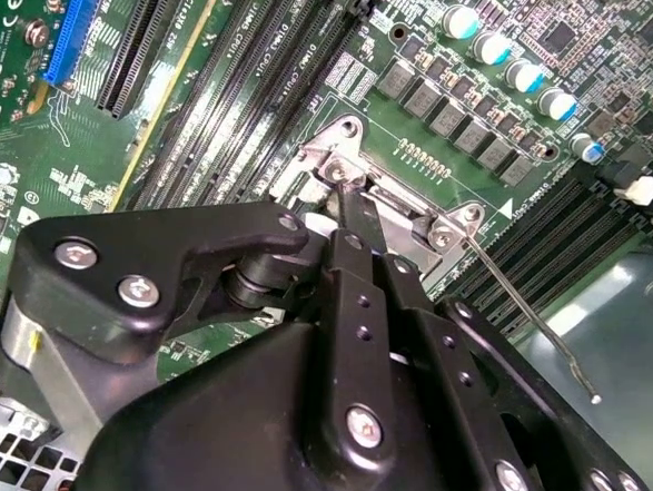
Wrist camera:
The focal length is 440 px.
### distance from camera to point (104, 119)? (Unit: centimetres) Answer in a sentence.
Point (104, 119) appears at a camera distance of 14.6 cm.

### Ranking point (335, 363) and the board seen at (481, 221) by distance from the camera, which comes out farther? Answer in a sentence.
In this photo, of point (335, 363) and the board seen at (481, 221), the more distant one is the board seen at (481, 221).

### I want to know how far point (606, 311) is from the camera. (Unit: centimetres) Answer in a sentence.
The distance from the camera to point (606, 311) is 17.7 cm.

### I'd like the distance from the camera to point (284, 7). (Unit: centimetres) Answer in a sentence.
Relative to the camera, point (284, 7) sits at a depth of 12.7 cm.

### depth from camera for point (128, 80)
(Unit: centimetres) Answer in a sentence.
In this image, the depth of point (128, 80) is roughly 12.9 cm.

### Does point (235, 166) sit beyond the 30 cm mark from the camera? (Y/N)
N

